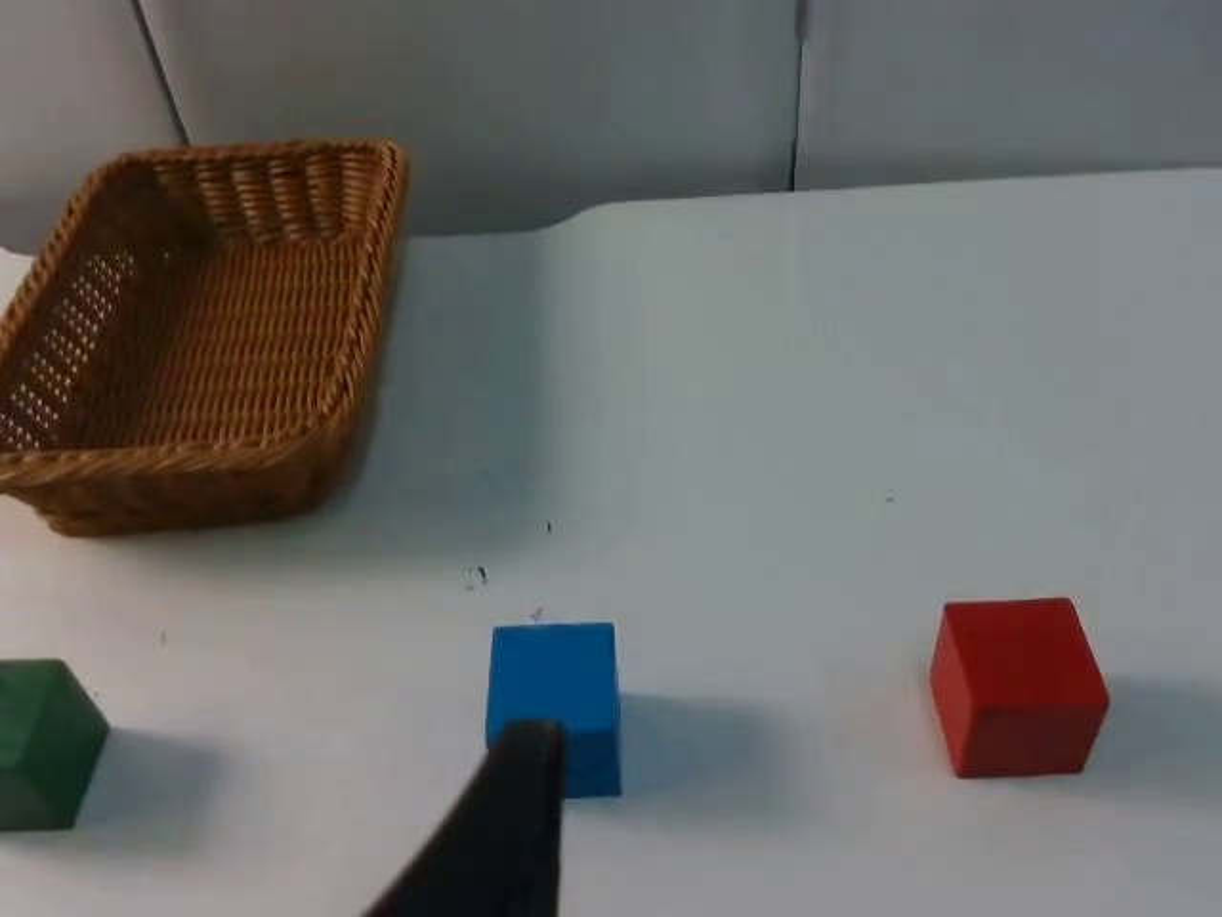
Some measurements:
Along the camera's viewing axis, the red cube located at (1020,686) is 16.8 in out.
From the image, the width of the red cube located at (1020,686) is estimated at 2.6 in.
